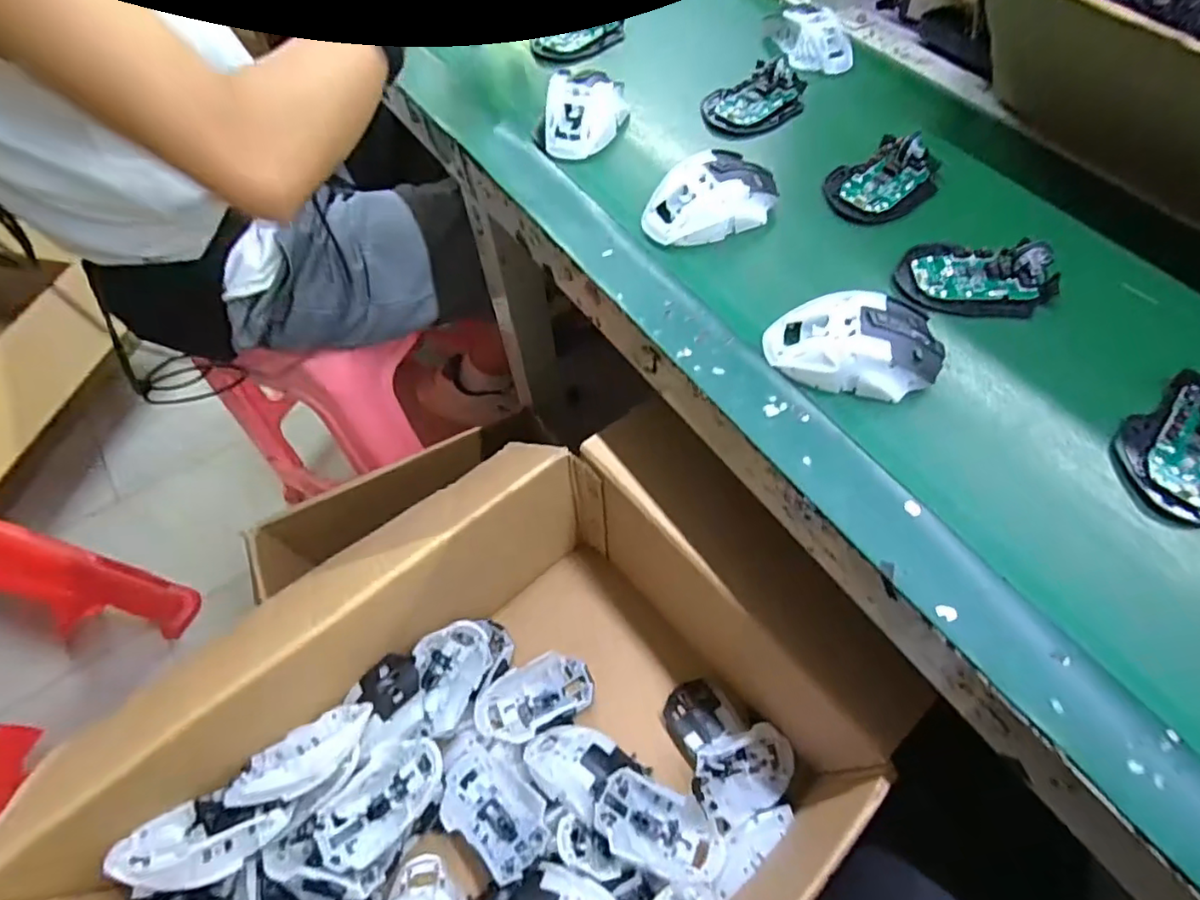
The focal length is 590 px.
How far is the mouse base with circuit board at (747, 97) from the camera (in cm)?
56.4
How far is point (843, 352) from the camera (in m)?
0.38
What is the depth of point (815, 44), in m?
0.61
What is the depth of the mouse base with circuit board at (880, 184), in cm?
50.2
